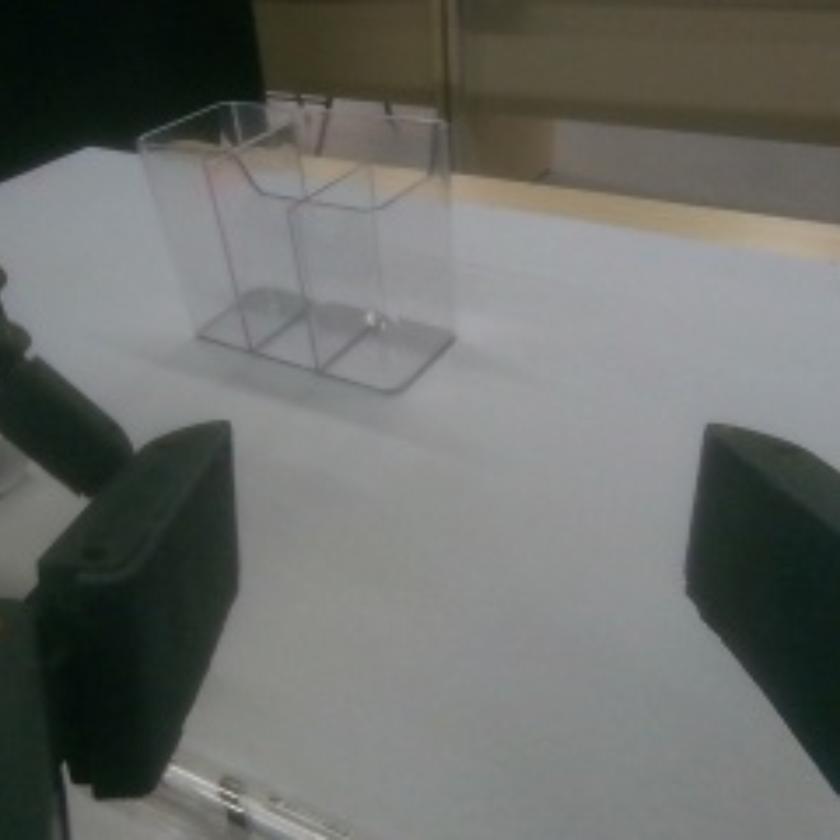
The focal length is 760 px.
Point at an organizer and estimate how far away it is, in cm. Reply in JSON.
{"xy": [253, 215], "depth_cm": 31.5}
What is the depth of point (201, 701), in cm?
22.2
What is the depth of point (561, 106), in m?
1.70
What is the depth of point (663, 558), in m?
0.25
